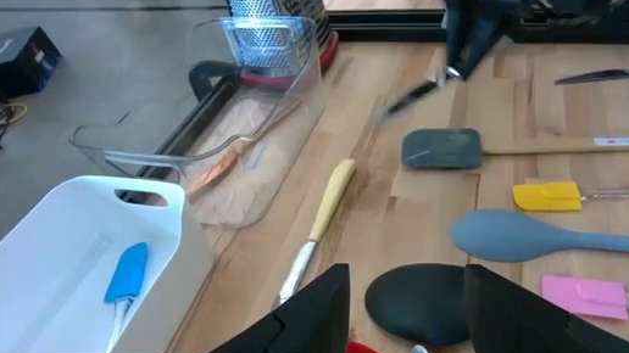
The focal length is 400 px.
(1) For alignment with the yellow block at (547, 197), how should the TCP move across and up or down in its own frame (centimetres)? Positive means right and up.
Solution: 15.6, -5.9
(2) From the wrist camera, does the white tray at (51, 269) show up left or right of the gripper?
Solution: left
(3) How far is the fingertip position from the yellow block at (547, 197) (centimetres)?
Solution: 30.7
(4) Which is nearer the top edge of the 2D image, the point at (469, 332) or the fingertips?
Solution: The fingertips.
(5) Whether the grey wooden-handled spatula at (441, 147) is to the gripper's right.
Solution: Yes.
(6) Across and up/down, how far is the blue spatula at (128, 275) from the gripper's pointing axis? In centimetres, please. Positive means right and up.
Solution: -23.9, -12.7
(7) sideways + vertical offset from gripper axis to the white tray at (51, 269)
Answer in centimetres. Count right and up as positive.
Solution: -29.7, -11.3
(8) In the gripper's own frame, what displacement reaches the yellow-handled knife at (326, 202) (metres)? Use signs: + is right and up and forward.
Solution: -0.057, -0.071, 0.279
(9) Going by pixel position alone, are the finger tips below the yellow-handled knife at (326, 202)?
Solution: Yes.
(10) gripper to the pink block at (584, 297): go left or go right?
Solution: right
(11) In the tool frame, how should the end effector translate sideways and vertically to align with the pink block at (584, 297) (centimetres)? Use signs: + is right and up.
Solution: 15.3, -11.0
